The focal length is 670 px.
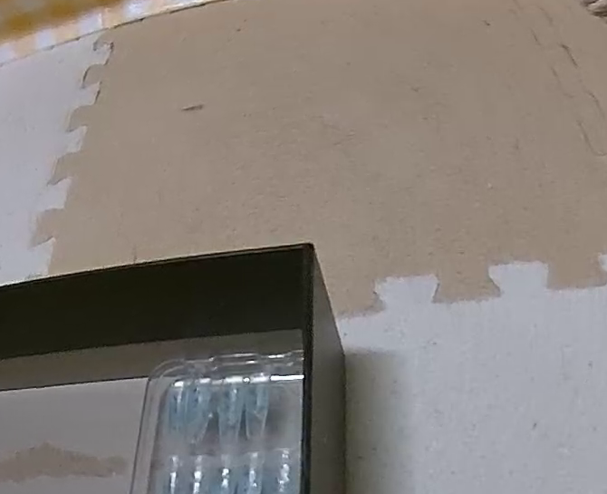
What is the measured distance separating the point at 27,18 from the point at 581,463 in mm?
487

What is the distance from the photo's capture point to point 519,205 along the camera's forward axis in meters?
0.296

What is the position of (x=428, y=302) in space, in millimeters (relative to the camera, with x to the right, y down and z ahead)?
(50, 22, 271)

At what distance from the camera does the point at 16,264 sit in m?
0.341

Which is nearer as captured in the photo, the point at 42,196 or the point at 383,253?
the point at 383,253

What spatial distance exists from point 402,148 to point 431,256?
2.82 inches

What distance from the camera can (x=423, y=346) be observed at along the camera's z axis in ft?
0.844

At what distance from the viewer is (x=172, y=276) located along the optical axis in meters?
0.222

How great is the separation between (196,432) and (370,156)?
0.535 ft

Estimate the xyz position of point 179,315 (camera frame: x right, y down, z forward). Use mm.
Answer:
(-44, 24, 239)

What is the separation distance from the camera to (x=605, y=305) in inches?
10.00

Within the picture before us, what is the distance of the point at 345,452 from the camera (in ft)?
0.748

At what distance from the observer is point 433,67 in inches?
14.72

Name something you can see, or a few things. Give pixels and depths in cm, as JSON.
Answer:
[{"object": "black open box", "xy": [80, 307], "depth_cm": 23.7}]

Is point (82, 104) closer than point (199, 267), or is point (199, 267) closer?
point (199, 267)

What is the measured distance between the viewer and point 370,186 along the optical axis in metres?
0.321

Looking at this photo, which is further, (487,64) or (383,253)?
(487,64)

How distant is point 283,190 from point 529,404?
15.8 centimetres
